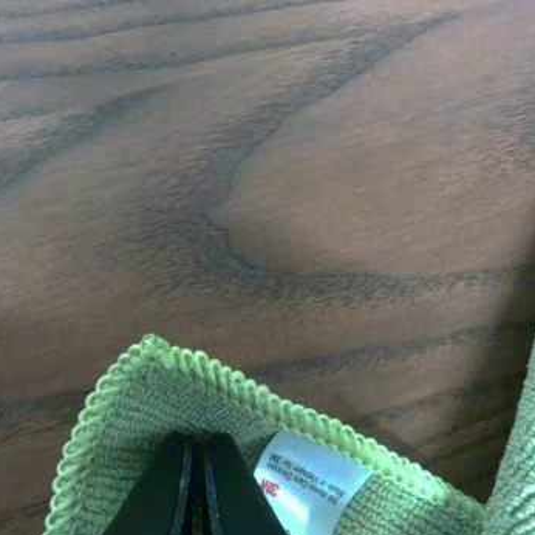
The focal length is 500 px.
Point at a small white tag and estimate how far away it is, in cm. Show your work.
Position in the image: (310, 480)
Opposite edges: (257, 467), (341, 513)
Size in pixels = √((341 − 257)² + (513 − 467)²) = 96 px
Physical size ≈ 1.9 cm
Distance from the camera = focal length × physical size / size in pixels = 500 × 1.9 / 96 = 9.9 cm
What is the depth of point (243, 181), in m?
0.122
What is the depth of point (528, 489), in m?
0.087
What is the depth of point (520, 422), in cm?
9.6
